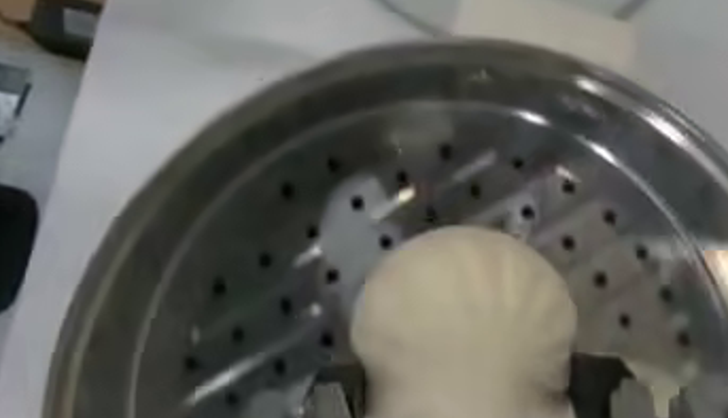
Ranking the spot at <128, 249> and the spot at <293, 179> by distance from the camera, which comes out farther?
The spot at <293, 179>
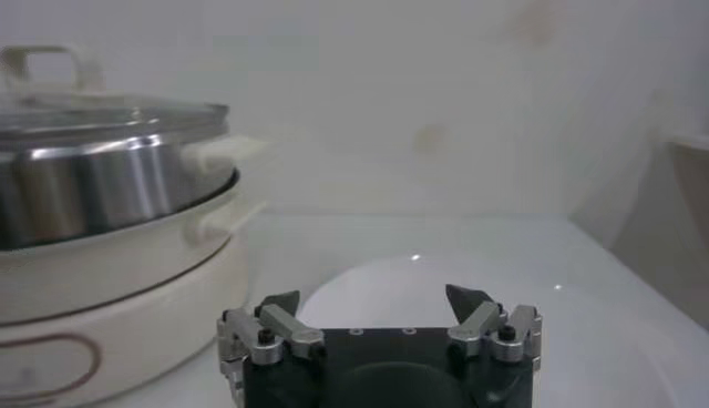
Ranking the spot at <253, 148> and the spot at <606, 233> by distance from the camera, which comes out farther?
The spot at <606, 233>
